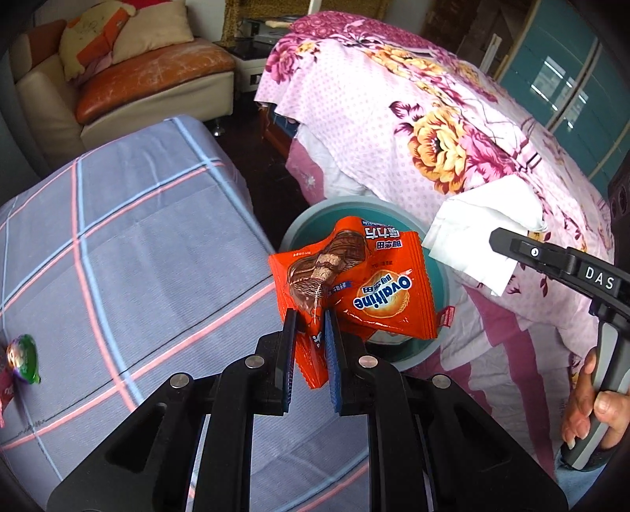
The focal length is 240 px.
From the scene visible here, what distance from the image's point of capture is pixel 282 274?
131mm

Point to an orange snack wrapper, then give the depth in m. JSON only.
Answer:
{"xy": [354, 276], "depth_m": 0.124}

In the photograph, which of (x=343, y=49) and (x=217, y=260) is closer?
(x=217, y=260)

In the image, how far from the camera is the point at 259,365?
7.4cm

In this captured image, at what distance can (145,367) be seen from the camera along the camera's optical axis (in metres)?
0.138

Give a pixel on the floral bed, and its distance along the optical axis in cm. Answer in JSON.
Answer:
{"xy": [414, 118], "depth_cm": 29.6}

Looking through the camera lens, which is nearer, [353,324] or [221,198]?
[353,324]

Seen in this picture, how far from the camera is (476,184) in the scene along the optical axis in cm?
25.9

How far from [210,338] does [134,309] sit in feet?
0.232

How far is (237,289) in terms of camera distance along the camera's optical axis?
0.597ft

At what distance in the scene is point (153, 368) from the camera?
0.140m

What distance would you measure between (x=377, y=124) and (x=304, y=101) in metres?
0.194

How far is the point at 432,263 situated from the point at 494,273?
17.0cm

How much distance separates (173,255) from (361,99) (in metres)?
0.368

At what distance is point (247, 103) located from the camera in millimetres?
1076

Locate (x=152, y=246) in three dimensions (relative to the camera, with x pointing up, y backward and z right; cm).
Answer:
(0.9, -18.3, -13.7)

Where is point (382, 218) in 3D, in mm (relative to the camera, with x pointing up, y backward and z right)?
(57, -350, 112)

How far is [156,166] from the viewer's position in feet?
0.741

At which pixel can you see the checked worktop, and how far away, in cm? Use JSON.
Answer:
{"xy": [138, 244], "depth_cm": 18.0}

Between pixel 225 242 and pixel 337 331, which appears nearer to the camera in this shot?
pixel 337 331

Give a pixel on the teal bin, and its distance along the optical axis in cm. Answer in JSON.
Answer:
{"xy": [437, 276], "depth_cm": 30.9}
